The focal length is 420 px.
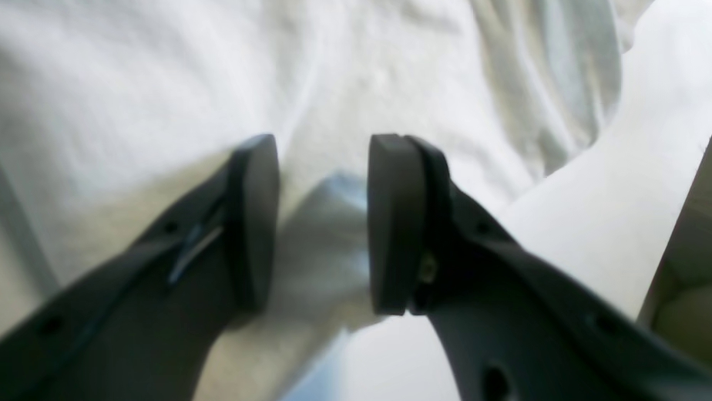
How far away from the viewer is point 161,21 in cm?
11.1

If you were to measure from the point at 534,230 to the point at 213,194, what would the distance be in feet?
0.51

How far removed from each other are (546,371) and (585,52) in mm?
209

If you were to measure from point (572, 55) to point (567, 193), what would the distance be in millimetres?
72

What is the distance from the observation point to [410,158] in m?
0.09

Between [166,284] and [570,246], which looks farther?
[570,246]

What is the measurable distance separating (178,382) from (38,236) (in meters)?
0.05

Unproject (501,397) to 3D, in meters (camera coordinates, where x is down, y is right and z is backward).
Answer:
(0.034, 0.025, -0.075)

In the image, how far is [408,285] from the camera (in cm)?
9.3

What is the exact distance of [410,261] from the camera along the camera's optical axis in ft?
0.30

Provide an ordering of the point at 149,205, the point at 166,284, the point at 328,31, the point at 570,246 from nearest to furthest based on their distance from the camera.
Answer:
the point at 166,284, the point at 149,205, the point at 328,31, the point at 570,246

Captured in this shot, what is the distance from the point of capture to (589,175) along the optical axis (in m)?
0.23

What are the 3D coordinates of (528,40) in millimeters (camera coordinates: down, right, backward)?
(-79, 85, -208)

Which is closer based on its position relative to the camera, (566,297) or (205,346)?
(566,297)

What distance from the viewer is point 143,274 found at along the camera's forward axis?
2.58 inches

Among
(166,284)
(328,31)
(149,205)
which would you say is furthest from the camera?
(328,31)

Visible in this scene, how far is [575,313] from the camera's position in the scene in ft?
0.21

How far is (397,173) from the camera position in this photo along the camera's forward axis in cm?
8.9

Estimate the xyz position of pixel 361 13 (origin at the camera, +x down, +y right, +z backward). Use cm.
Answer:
(-7.2, 0.2, -16.0)

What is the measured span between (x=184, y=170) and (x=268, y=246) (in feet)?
0.10

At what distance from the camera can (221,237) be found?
0.09 metres

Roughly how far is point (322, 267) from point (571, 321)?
7.2 centimetres

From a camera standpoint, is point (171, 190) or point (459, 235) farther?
point (171, 190)
